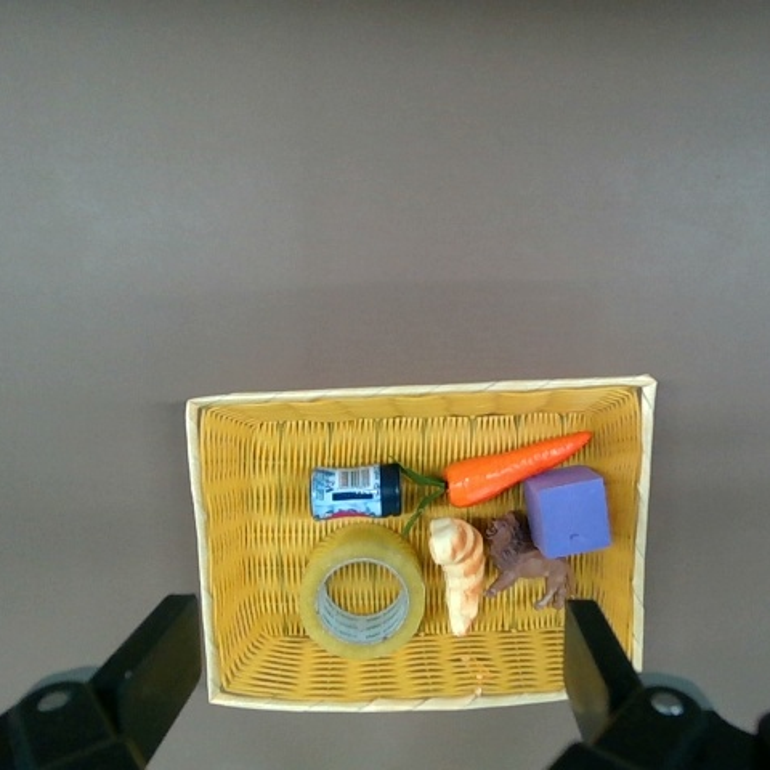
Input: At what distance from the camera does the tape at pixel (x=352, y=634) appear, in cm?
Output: 56.1
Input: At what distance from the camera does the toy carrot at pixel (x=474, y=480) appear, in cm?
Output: 55.3
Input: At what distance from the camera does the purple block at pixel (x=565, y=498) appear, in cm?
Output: 53.0
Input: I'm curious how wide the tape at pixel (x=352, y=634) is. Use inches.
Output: 4.2
